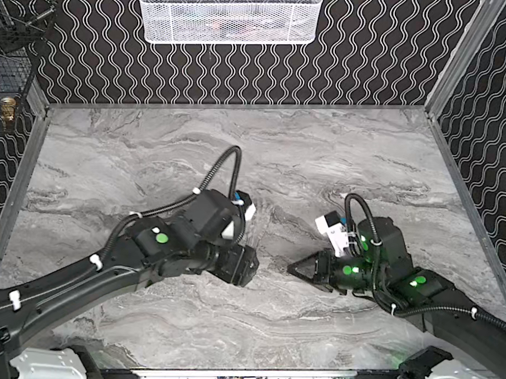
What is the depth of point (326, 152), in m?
1.121
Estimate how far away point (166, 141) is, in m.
1.143
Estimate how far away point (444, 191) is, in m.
1.048
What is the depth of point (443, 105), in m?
1.220
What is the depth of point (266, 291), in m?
0.882
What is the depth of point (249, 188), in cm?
104.8
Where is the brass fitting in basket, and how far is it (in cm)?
(7, 103), 82.4 cm
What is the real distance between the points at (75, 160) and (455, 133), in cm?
104.5
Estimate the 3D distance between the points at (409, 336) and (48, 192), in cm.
87.9
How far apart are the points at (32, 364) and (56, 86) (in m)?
0.853
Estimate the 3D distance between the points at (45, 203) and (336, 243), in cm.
69.5
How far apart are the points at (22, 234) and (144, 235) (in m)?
0.560
